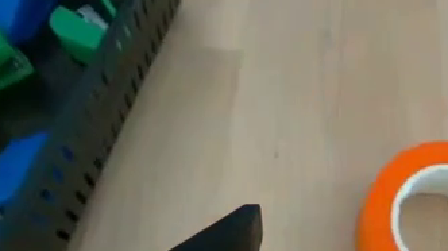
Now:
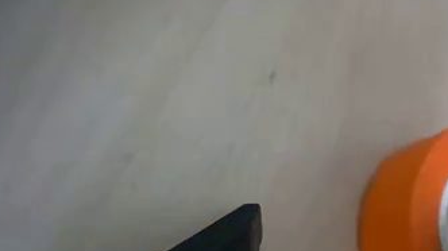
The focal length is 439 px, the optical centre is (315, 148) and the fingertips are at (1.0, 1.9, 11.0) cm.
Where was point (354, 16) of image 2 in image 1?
[320, 90]
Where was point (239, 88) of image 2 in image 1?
[257, 172]
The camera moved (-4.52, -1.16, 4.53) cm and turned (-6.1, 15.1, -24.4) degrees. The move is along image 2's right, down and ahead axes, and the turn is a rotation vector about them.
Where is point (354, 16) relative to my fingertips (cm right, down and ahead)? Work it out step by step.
In image 1: (320, 90)
Lens distortion: small
With the camera's turn undone = (320, 90) rotated by (6.1, -15.1, 24.4) degrees = (240, 23)
Disparity in x = 240 − 354 = -114 px
Pixels from centre = 240 − 315 = -75 px
Depth = (focal length × move right − pixels from centre × move ahead) ÷ disparity = (439 × (-4.52) − (-75) × 4.53) ÷ (-114) = (-1984.28 − (-339.75)) ÷ (-114) = -1644.53 ÷ (-114) = 14.4 cm
Right of the camera = (x − centre x) × depth ÷ focal length = (354 − 315) × 14.4 ÷ 439 = 1.3 cm
Down from the camera = (y − centre y) × depth ÷ focal length = (16 − 148) × 14.4 ÷ 439 = -4.3 cm
Offset = (right, down, depth) − fingertips = (1.3, -4.3, 14.4) − (1.0, 1.9, 11.0) = (0.3, -6.2, 3.4) cm
Is that point where the fingertips would close? no
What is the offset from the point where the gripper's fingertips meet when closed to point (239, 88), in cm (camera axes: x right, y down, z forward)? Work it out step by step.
In image 1: (257, 172)
Lens distortion: small
With the camera's turn undone = (257, 172) rotated by (6.1, -15.1, 24.4) degrees = (140, 73)
Disparity in x = 140 − 239 = -99 px
Pixels from centre = 140 − 315 = -175 px
Depth = (focal length × move right − pixels from centre × move ahead) ÷ disparity = (439 × (-4.52) − (-175) × 4.53) ÷ (-99) = (-1984.28 − (-792.75)) ÷ (-99) = -1191.53 ÷ (-99) = 12.0 cm
Right of the camera = (x − centre x) × depth ÷ focal length = (239 − 315) × 12.0 ÷ 439 = -2.1 cm
Down from the camera = (y − centre y) × depth ÷ focal length = (88 − 148) × 12.0 ÷ 439 = -1.6 cm
Offset = (right, down, depth) − fingertips = (-2.1, -1.6, 12.0) − (1.0, 1.9, 11.0) = (-3.1, -3.5, 1.0) cm
Is that point where the fingertips would close? no
